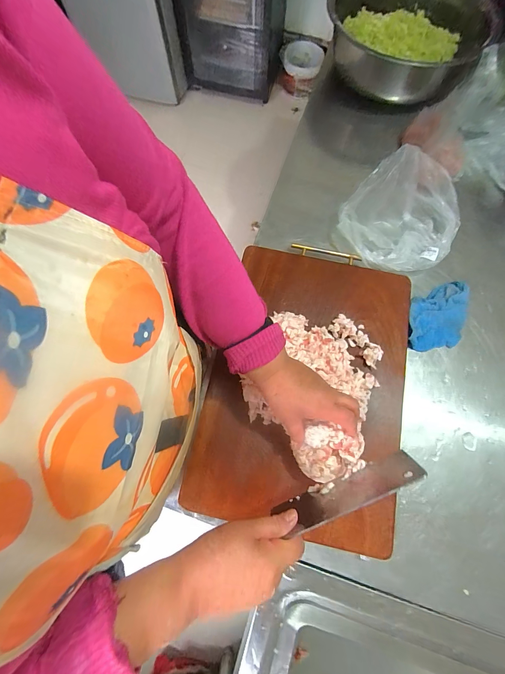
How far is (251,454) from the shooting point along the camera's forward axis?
482mm

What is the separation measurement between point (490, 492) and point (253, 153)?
221.3 cm

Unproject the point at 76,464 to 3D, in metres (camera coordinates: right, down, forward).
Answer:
(-0.097, 0.071, 0.166)

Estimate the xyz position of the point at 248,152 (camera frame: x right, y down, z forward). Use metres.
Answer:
(-0.025, -1.286, 2.089)

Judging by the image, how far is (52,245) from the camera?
0.492ft

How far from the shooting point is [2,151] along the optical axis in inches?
5.09

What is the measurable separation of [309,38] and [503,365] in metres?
2.189

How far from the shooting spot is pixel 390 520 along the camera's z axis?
0.452 meters

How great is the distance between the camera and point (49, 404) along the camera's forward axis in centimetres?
15.1

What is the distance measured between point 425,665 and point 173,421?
52.8 cm

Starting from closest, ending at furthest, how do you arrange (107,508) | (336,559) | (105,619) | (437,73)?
(107,508), (105,619), (336,559), (437,73)

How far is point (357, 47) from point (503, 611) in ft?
3.610

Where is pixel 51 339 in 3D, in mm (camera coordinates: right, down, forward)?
(-100, 1, 149)

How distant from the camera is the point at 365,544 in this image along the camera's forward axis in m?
0.441

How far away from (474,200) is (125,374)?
82.9 cm

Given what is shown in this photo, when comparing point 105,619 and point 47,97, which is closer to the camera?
point 47,97

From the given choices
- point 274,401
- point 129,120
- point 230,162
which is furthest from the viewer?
point 230,162

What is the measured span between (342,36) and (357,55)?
0.058 meters

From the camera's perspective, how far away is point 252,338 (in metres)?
0.350

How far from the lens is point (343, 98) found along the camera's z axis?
2.671ft

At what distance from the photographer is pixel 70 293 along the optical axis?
158mm

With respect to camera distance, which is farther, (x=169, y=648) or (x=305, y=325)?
(x=169, y=648)

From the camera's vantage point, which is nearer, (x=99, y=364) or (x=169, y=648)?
(x=99, y=364)
